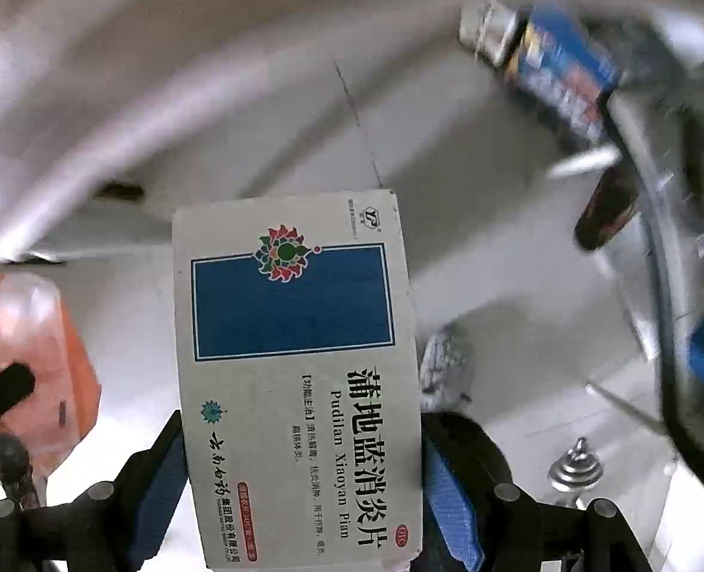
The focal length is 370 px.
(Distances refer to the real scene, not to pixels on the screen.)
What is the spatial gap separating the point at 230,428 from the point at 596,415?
0.91 m

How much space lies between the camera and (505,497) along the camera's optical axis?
6.9 centimetres

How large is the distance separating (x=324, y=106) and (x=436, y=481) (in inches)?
31.23

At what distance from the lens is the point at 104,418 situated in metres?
0.88

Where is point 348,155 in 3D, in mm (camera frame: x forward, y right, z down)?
(741, -1, -274)

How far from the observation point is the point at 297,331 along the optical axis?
0.331 feet

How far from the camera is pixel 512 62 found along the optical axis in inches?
22.46

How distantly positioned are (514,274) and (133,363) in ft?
3.15

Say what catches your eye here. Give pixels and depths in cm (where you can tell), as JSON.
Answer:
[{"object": "orange wrapper", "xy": [26, 345]}, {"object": "white medicine box", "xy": [297, 369], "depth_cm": 9.8}]

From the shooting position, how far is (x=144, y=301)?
0.83m

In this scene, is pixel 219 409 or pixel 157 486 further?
pixel 219 409

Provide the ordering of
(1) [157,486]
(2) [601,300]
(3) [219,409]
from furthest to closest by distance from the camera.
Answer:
(2) [601,300], (3) [219,409], (1) [157,486]

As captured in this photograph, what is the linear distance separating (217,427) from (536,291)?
2.452 ft

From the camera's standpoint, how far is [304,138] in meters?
0.75

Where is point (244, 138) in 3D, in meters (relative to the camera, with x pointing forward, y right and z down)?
(0.769, -0.234, -0.342)

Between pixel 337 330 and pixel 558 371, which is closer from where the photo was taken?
pixel 337 330

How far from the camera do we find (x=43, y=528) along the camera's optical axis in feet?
0.15

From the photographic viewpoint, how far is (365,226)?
0.370ft
